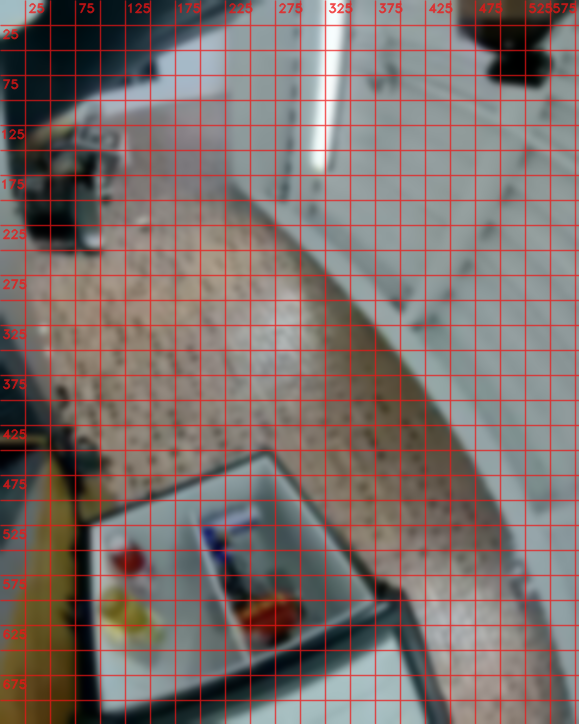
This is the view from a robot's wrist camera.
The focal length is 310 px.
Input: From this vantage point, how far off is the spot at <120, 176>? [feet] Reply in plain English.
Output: Its depth is about 11.5ft.
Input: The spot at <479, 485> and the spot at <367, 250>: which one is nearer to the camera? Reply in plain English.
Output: It's the spot at <479, 485>.
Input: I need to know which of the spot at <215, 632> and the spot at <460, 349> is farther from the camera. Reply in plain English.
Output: The spot at <460, 349> lies farther out.
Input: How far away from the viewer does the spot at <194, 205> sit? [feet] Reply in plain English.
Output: Somewhere near 10.1ft.
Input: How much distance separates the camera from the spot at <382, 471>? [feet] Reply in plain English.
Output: I'd say 5.5ft.
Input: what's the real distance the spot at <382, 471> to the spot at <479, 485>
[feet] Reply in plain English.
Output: ~2.2ft
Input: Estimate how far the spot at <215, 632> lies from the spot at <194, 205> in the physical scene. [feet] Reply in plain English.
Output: I'd say 11.4ft.
